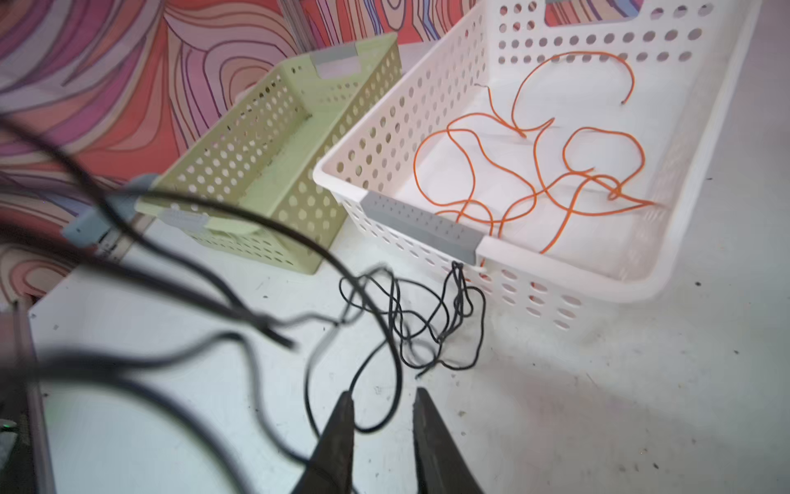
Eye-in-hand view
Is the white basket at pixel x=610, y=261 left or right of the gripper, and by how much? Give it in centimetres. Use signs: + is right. +15.7
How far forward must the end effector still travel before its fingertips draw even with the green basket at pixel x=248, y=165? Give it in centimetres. 34.7
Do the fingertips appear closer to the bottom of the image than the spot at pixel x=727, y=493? no
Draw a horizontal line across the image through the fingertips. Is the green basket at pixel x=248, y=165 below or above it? above
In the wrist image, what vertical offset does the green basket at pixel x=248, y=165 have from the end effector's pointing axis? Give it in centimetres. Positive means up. +0.4
